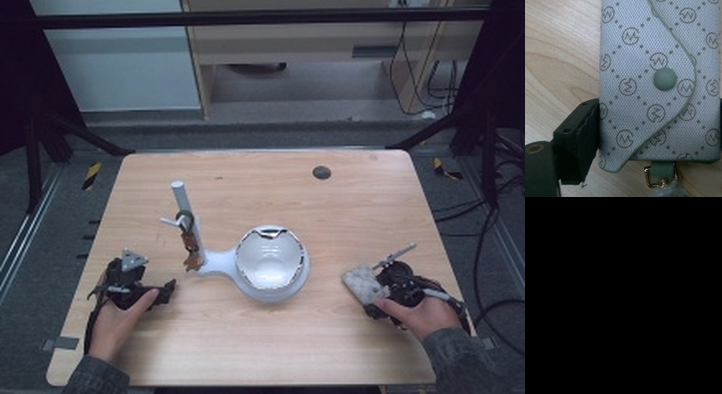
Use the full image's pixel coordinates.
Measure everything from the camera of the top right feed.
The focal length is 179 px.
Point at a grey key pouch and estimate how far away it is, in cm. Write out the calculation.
Position in the image: (659, 82)
Opposite edges: (600, 86), (719, 86)
Size in the image = 719 − 600 = 119 px
Physical size ≈ 5.2 cm
Distance from the camera = focal length × physical size ÷ size in the image = 179 × 5.2 ÷ 119 = 7.8 cm
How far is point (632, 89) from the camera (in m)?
0.08
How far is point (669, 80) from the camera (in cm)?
7.4
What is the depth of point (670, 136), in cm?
7.9
